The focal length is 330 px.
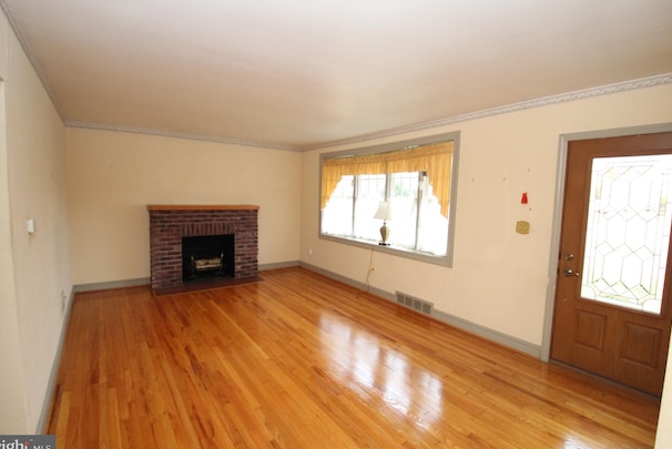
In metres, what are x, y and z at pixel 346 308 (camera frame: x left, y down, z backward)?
(-0.14, 1.16, -4.51)

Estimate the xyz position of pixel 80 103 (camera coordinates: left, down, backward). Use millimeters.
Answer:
(2843, -1342, -3610)

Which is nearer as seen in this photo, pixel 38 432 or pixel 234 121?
pixel 38 432

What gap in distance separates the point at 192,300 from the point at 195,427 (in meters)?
2.72

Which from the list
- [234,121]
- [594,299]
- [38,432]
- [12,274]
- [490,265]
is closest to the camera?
[12,274]

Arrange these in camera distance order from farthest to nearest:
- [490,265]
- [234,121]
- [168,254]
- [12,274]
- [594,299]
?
1. [168,254]
2. [234,121]
3. [490,265]
4. [594,299]
5. [12,274]

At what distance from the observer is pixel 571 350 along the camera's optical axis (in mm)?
3049

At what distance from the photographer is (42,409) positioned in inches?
83.9

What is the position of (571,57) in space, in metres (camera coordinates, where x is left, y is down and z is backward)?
(-1.58, -1.13, -2.21)

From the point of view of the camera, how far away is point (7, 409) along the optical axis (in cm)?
173

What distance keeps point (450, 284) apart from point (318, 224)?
298cm

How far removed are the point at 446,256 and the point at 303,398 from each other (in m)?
2.44

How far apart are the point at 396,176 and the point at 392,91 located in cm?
195

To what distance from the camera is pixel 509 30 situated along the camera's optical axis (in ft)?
6.11

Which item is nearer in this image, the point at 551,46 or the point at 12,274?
the point at 12,274

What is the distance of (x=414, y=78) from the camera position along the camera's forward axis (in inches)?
104

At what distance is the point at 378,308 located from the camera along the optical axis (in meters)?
4.55

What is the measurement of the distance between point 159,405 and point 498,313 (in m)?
3.29

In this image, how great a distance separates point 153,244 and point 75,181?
53.4 inches

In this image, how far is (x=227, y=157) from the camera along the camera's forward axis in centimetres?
588

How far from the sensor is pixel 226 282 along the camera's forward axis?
219 inches

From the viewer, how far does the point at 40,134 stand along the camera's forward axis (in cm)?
262

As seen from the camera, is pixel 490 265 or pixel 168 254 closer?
pixel 490 265
